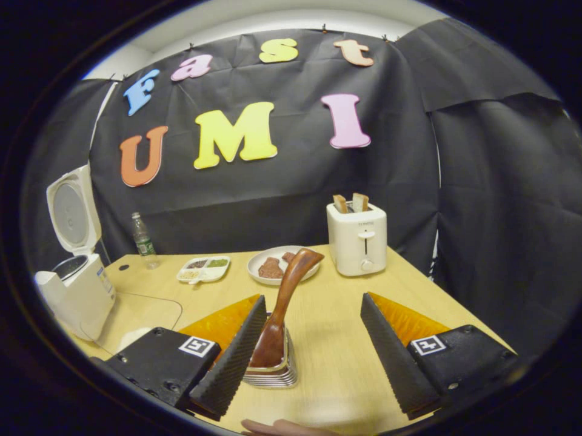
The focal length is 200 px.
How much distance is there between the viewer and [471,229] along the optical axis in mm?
536

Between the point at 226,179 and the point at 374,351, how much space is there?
77.8cm

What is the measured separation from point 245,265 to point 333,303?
316 millimetres

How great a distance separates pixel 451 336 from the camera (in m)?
0.051

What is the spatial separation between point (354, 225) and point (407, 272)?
195 millimetres

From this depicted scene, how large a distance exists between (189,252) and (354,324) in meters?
0.763

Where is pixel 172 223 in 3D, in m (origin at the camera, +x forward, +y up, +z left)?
(0.758, -0.026, 0.536)

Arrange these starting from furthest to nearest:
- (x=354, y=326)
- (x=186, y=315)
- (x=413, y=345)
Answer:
1. (x=186, y=315)
2. (x=354, y=326)
3. (x=413, y=345)

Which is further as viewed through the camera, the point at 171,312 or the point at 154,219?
the point at 154,219

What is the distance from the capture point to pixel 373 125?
0.698m

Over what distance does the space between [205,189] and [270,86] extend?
602 millimetres

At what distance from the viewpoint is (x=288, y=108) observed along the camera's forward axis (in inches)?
27.81

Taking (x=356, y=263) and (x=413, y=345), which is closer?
(x=413, y=345)

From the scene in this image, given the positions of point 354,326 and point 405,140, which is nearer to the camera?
point 354,326

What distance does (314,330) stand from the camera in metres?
0.271

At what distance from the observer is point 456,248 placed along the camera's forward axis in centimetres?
62.1

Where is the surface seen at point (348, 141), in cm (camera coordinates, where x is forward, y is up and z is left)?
(71.0, 35.7, -22.8)

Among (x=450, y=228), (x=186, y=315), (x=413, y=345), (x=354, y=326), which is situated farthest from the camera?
(x=450, y=228)

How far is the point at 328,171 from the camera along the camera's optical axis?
2.421 ft

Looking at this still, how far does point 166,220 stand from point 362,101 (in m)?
1.059

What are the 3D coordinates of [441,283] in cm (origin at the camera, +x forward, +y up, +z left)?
(72.6, -38.4, -76.2)

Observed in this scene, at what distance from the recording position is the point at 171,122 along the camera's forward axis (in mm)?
688

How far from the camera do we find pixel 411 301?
284mm
